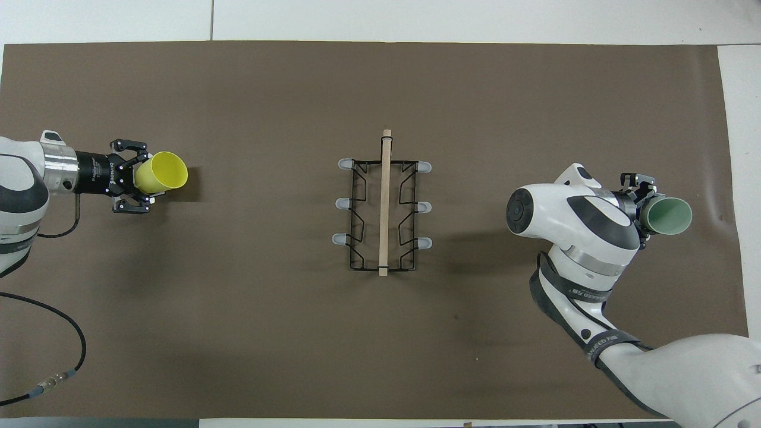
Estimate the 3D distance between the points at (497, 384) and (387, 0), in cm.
85.5
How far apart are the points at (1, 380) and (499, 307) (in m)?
1.008
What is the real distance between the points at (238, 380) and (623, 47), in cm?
108.2
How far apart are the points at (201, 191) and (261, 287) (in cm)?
23.9
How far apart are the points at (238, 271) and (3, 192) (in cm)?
39.1
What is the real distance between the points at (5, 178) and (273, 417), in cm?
60.3
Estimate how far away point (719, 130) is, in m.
0.878
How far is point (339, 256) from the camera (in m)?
0.846
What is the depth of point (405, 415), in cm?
81.0
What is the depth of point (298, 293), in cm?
84.2
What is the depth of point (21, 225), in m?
0.586
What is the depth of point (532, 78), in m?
0.889
